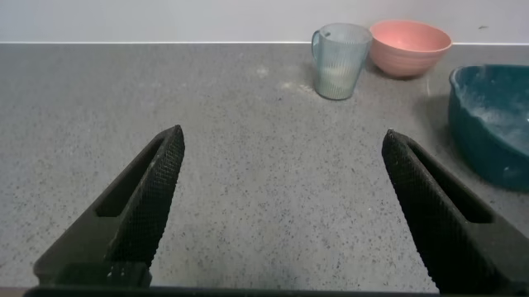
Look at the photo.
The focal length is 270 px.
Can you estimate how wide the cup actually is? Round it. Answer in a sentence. The real-world width of the cup is close to 0.08 metres.
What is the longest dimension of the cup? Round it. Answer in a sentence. The estimate for the length of the cup is 0.13 metres.
